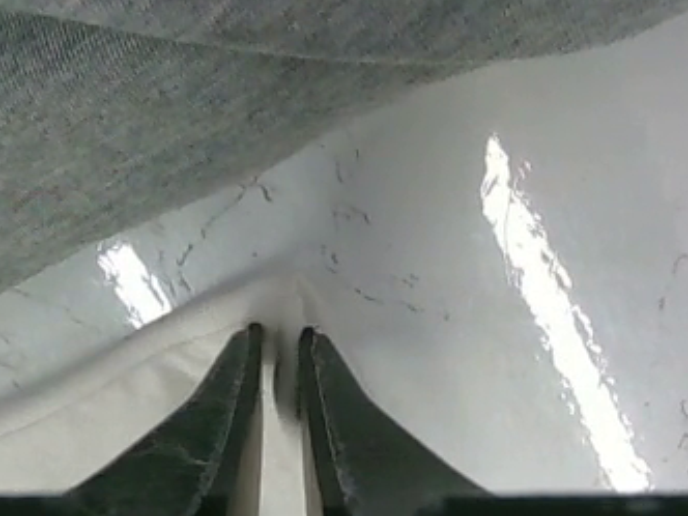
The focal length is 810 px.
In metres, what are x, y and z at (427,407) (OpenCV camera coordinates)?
(0.016, 0.029, 0.160)

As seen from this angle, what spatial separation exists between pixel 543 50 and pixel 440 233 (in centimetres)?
5.2

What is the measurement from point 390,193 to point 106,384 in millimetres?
70

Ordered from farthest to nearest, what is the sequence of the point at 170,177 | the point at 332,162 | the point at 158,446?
1. the point at 332,162
2. the point at 170,177
3. the point at 158,446

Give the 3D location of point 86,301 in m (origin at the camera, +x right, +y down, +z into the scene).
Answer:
(-0.051, 0.009, 0.158)

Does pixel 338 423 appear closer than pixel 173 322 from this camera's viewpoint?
Yes

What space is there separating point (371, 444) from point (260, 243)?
65 mm

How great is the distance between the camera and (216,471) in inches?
3.46

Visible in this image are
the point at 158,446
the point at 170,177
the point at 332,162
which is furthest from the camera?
the point at 332,162

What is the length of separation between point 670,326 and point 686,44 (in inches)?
1.99

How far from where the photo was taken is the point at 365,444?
0.095 metres

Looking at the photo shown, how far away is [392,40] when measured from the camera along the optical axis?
0.097 metres

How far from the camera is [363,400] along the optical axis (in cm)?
11.1

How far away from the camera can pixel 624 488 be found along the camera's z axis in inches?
6.43

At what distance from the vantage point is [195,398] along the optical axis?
0.111 m

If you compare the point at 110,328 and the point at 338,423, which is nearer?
the point at 338,423

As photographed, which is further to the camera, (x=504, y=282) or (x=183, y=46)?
(x=504, y=282)

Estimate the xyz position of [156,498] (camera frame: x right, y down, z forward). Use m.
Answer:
(-0.018, 0.023, 0.078)

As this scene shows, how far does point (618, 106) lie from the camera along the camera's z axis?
0.464 ft

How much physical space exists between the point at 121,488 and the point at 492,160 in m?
0.091

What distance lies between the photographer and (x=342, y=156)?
0.147 meters

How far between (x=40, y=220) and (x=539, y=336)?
9.2cm

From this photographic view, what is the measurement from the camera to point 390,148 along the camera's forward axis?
146mm
